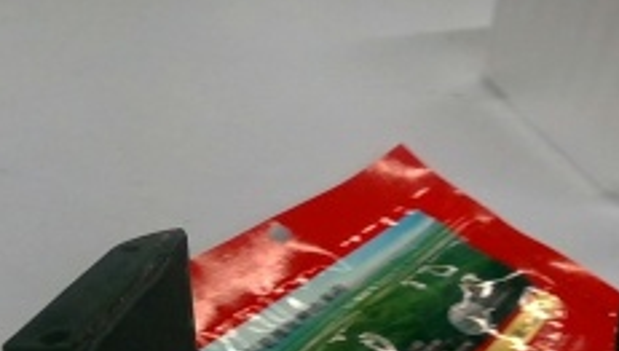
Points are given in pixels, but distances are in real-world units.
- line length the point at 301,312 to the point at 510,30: 187 millimetres
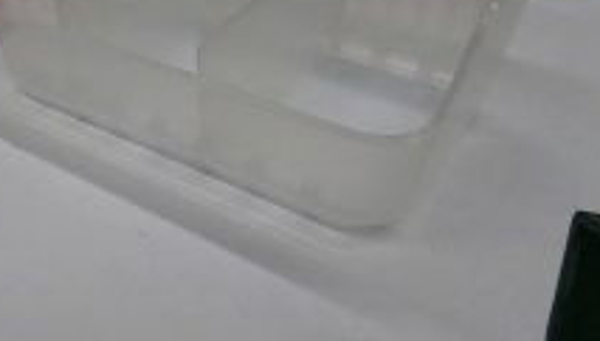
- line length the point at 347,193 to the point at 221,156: 55 millimetres
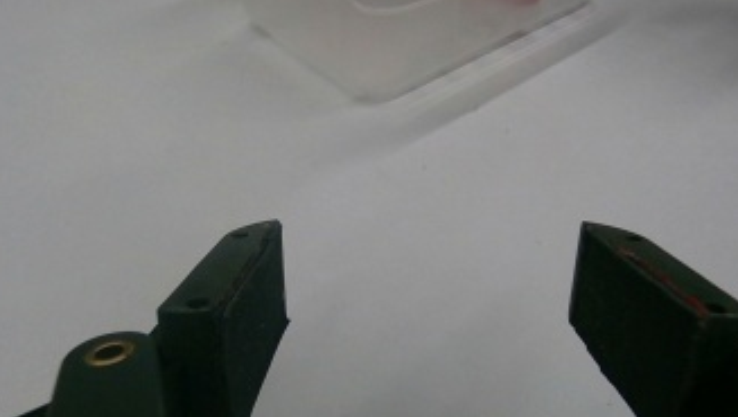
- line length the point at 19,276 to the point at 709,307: 209 millimetres
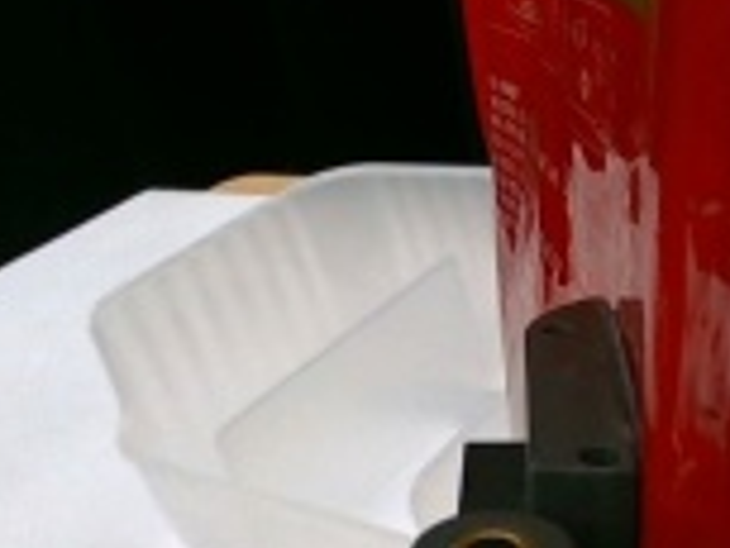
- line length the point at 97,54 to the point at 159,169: 174 millimetres
